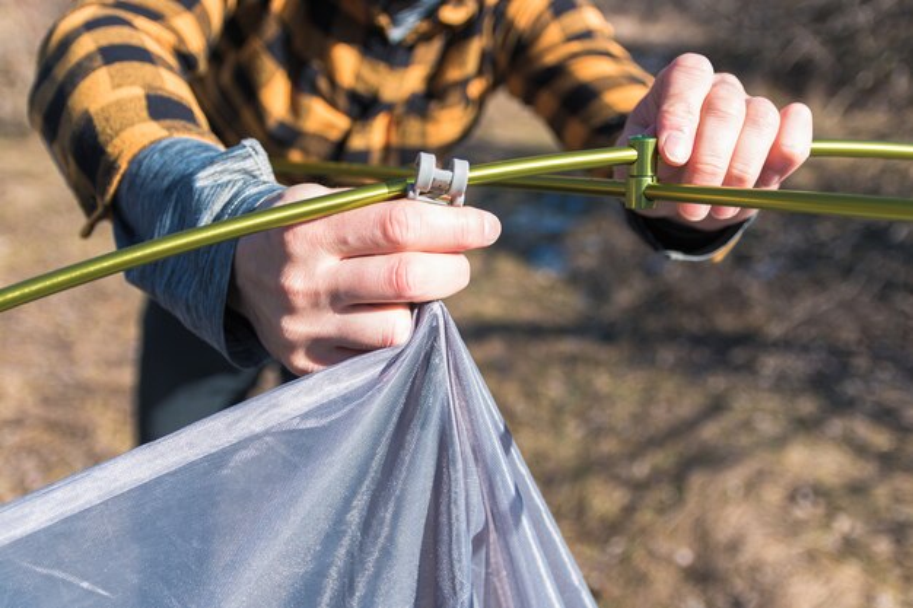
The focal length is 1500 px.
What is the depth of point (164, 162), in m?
0.808
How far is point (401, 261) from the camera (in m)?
0.681
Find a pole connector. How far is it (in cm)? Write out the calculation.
Position in the image: (640, 172)
Endpoints: (635, 209), (645, 136)
Size in pixels = √((645 − 635)² + (209 − 136)²) = 74 px
True size ≈ 3.7 cm
Distance = focal length × true size ÷ size in pixels = 1500 × 3.7 ÷ 74 = 75.0 cm
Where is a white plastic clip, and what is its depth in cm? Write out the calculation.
Position in the image: (439, 181)
Endpoints: (416, 177), (468, 184)
Size in pixels = √((468 − 416)² + (184 − 177)²) = 52 px
True size ≈ 2.4 cm
Distance = focal length × true size ÷ size in pixels = 1500 × 2.4 ÷ 52 = 69.2 cm
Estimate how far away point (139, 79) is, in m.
0.857
